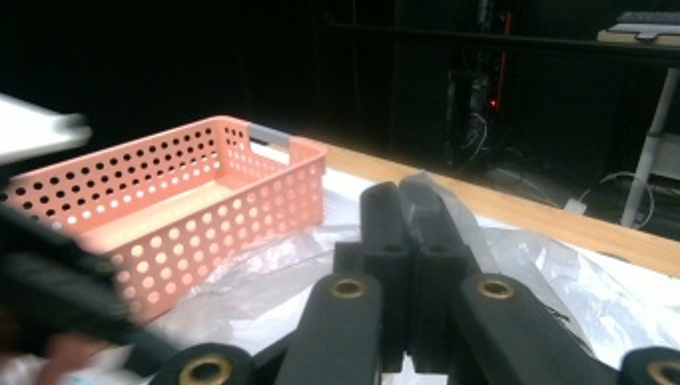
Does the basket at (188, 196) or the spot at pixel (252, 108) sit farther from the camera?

The spot at pixel (252, 108) is the farther one.

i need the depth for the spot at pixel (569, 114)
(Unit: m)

It's about 1.738 m away.

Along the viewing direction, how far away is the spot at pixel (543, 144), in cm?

189.9 cm or so.

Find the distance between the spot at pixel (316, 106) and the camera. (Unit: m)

Roughly 1.588 m from the viewpoint.

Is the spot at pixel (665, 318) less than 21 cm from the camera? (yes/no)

No

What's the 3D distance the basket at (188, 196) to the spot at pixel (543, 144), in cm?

Roughly 175.0 cm.

